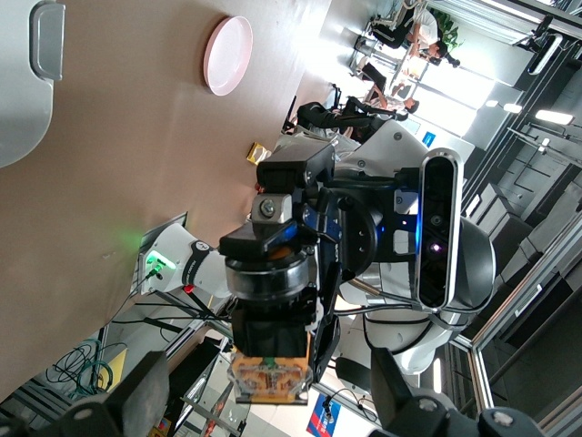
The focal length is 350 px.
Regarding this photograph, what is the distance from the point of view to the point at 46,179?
556 mm

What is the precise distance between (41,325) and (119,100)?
480 millimetres

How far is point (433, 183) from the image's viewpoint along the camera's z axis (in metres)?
0.245

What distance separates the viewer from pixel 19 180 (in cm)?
51.4

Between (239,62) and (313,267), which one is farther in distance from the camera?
(239,62)

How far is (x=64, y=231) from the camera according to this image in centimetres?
64.3

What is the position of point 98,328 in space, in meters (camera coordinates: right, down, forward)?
(-0.513, 0.277, 0.918)

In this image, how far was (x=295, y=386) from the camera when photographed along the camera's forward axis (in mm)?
255

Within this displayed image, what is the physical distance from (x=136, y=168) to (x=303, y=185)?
61.9cm

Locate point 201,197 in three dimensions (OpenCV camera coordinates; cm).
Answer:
(-29.2, -8.0, 111.4)

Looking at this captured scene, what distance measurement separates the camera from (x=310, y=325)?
0.245 metres

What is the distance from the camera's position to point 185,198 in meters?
1.023

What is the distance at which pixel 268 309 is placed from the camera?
0.792 ft

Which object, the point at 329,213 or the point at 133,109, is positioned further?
the point at 133,109

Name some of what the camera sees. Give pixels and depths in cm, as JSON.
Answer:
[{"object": "switch", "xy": [47, 42], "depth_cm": 30.5}]

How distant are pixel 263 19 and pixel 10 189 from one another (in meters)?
0.731

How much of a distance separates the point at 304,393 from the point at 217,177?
0.967 metres

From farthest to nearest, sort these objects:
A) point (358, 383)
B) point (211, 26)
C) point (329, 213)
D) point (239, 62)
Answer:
point (239, 62), point (211, 26), point (358, 383), point (329, 213)
